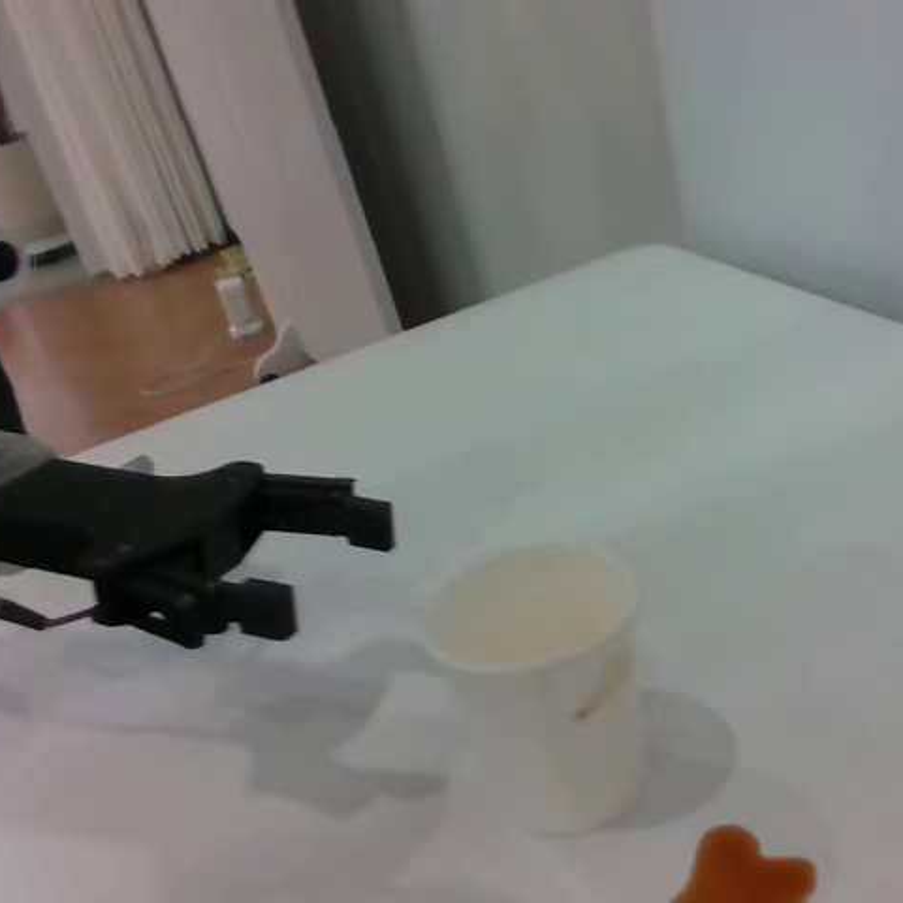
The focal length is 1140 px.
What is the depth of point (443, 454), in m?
0.679
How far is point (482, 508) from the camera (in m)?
0.610
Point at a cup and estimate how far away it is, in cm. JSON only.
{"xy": [538, 678], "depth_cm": 35.6}
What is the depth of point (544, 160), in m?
1.359
